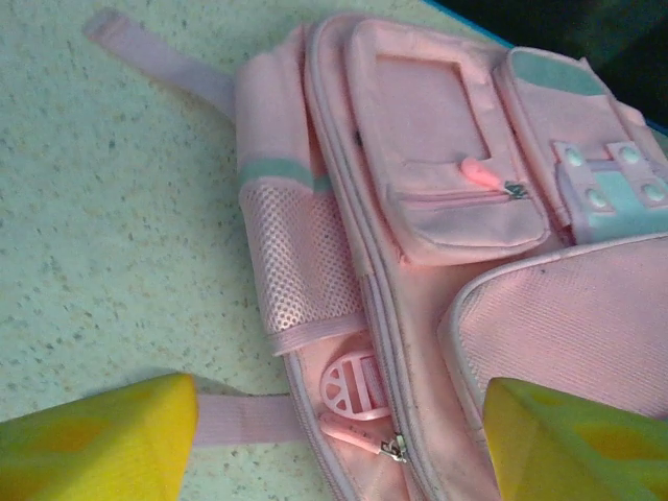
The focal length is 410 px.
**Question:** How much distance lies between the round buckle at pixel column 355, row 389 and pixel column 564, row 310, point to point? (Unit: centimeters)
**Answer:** 12

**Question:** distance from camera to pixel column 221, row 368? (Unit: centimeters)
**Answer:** 23

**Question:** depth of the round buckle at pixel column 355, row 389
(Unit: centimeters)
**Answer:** 20

